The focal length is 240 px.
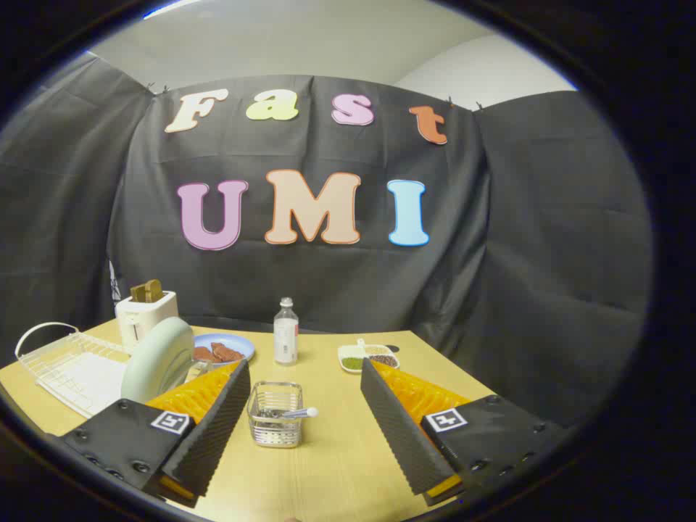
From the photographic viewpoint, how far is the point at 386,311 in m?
0.940

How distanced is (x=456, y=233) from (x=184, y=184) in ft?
3.885

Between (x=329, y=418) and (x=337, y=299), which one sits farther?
(x=337, y=299)

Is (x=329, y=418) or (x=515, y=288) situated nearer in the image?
(x=329, y=418)

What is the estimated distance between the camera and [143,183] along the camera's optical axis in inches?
27.31

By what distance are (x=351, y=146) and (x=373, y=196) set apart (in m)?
0.273

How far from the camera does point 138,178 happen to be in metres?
0.683

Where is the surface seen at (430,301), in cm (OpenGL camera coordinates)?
(35.9, -19.3, -96.9)

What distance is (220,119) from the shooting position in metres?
0.768

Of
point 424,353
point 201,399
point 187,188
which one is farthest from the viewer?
point 187,188

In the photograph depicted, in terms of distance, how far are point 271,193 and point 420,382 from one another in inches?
35.28

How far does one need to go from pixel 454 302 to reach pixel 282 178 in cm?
92.7

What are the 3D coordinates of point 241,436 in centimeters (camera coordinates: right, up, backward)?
(-15.6, -32.6, -24.9)

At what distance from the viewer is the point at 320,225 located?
0.902m

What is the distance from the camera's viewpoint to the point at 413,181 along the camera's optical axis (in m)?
0.957

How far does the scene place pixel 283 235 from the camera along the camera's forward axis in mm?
871

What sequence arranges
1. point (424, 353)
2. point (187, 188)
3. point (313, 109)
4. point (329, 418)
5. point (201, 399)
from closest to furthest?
1. point (201, 399)
2. point (329, 418)
3. point (424, 353)
4. point (187, 188)
5. point (313, 109)

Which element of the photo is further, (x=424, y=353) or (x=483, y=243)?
(x=483, y=243)

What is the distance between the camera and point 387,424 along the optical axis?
0.085 m

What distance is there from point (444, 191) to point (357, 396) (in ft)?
3.182

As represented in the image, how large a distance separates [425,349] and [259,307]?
65.2cm

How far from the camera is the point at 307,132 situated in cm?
85.4

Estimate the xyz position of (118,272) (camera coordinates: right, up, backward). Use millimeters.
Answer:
(-1022, -44, -692)
